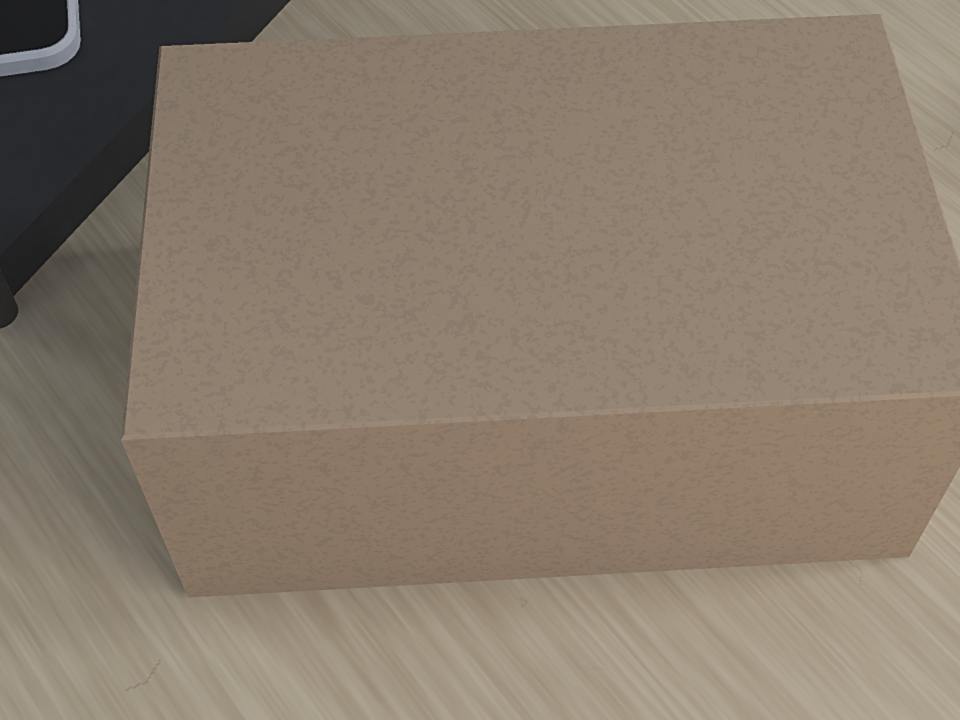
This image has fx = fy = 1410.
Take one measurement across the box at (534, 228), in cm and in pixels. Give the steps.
Actual size: about 13.6 cm
Edge pixels: (526, 30), (550, 576)
Size in pixels = sqrt((550 - 526)^2 + (576 - 30)^2) = 547 px
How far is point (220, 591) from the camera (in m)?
0.350
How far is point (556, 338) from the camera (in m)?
0.300
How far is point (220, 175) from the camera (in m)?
0.326
